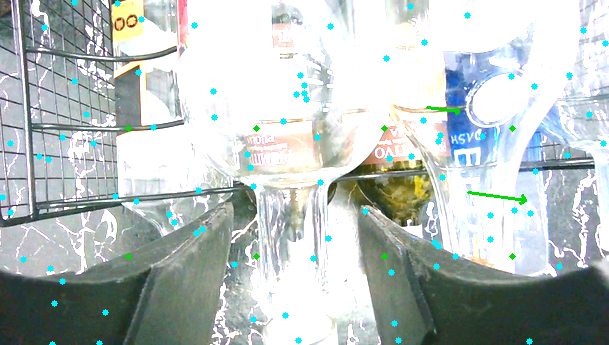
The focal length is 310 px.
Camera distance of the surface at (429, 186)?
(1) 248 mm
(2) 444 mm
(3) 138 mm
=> 1
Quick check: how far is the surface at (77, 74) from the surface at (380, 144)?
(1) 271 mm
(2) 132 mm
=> 1
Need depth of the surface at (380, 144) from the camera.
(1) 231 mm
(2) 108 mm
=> 1
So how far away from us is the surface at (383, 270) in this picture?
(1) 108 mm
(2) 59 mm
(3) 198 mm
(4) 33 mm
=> 1
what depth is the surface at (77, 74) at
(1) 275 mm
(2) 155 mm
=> 1
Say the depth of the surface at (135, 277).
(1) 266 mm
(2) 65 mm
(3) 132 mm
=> 2
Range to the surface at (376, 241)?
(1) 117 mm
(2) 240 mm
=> 1
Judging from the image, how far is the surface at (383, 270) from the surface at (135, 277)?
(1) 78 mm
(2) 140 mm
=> 1
